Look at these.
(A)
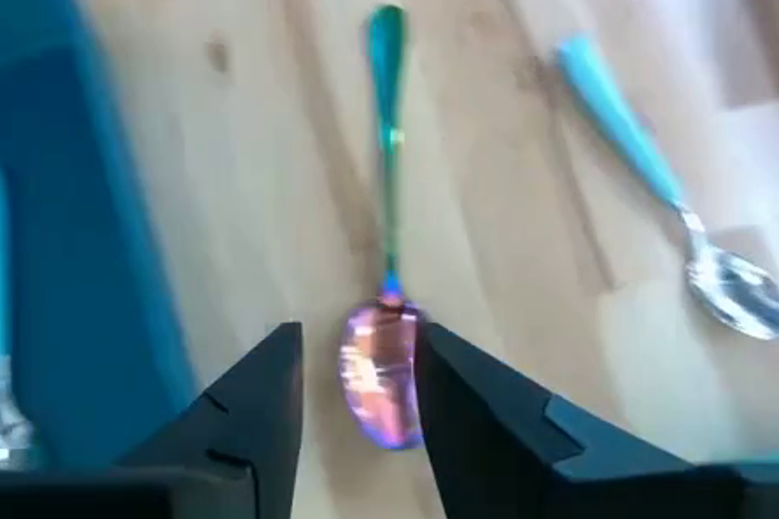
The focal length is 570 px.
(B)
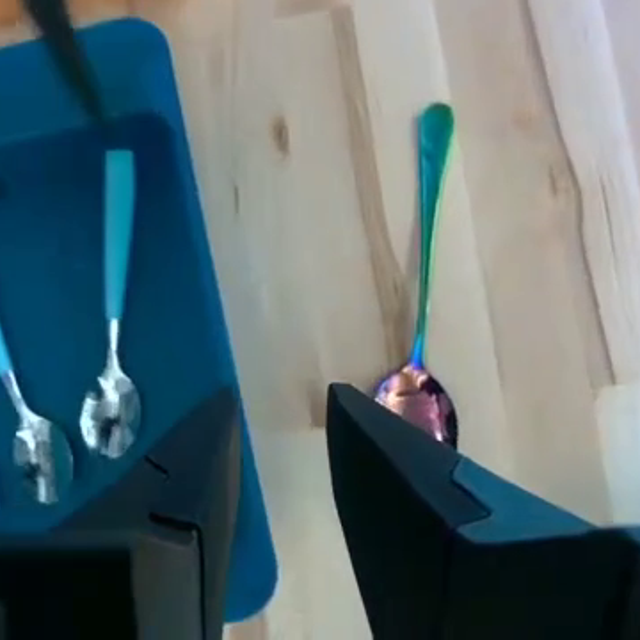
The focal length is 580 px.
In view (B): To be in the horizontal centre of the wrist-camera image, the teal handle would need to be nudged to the right.
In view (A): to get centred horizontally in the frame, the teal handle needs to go left.
